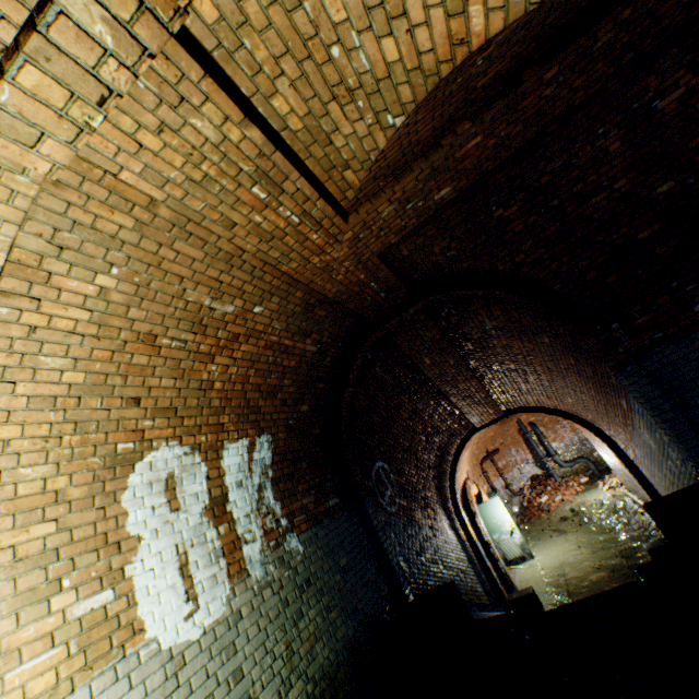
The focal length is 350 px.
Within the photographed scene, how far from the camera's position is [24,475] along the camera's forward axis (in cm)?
229

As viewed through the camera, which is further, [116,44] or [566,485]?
[566,485]

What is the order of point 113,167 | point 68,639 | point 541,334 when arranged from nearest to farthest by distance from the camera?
point 113,167
point 68,639
point 541,334

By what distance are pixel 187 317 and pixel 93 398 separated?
3.22 ft

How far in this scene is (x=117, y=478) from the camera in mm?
2805

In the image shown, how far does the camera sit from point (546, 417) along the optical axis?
17.5 metres

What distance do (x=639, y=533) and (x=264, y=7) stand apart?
14.1 metres

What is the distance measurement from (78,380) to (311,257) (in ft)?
7.43

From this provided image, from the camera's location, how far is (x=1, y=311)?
2.12 m

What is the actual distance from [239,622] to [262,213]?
3.60 metres

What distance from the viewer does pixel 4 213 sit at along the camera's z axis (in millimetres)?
1790

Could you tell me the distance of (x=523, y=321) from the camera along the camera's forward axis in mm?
6215

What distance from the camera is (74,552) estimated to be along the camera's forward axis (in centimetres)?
241

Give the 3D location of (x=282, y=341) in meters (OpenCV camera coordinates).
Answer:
(-0.88, -0.11, 4.55)

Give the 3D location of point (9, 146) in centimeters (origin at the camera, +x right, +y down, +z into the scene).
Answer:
(-159, -95, 164)

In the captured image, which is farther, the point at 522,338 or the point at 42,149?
the point at 522,338

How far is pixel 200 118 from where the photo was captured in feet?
6.68

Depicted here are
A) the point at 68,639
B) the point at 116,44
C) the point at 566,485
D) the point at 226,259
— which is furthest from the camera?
the point at 566,485

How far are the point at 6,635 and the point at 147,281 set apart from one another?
7.65 feet

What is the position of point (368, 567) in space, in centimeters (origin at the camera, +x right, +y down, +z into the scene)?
(29, 327, 524)

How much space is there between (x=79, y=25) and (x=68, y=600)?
3.15m

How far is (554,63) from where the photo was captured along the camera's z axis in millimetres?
2906

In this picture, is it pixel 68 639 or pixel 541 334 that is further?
pixel 541 334
